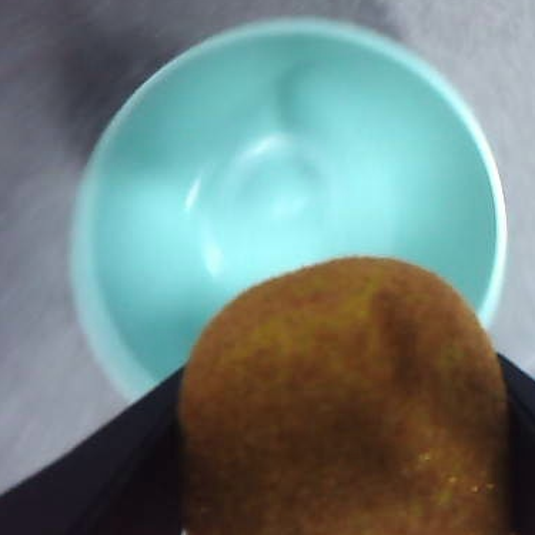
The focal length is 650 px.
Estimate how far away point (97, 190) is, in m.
0.178
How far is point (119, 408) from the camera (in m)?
0.237
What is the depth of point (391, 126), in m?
0.209
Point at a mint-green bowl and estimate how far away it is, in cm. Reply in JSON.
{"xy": [291, 144], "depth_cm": 23.0}
